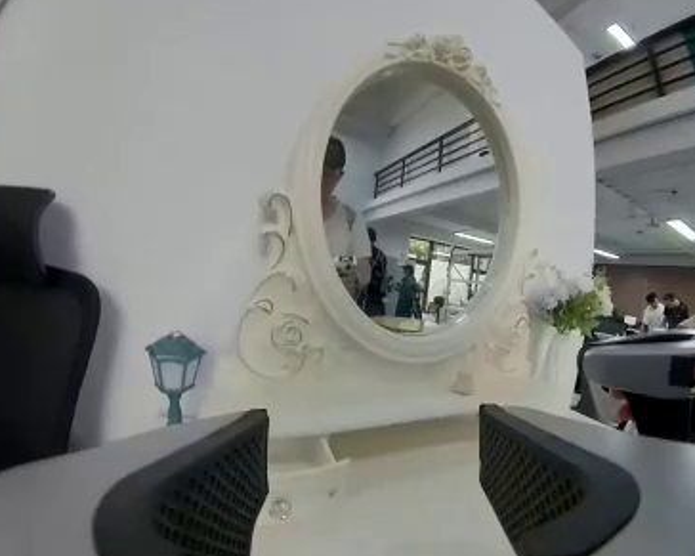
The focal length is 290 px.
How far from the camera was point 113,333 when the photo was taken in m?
0.476

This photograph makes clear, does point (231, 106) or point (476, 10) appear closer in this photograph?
point (231, 106)

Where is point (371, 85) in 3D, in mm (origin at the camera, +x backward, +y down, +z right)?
(-500, -382, 42)

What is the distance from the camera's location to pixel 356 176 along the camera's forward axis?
52.3 centimetres

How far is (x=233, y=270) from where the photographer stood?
49.4cm

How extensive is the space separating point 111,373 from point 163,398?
11.5 cm

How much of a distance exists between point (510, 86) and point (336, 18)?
1.567 feet

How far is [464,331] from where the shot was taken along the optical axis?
1.883 feet

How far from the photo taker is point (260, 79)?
47.5 centimetres

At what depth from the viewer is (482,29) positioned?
0.574 meters

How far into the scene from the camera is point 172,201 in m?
0.497

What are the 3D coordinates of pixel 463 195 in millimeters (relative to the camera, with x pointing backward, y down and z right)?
(-617, -190, 266)

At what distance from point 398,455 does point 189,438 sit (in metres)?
0.485

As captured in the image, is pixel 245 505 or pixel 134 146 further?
pixel 134 146

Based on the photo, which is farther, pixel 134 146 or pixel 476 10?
pixel 476 10

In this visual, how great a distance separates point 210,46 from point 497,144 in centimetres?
68.9

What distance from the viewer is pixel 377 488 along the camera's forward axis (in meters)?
0.372
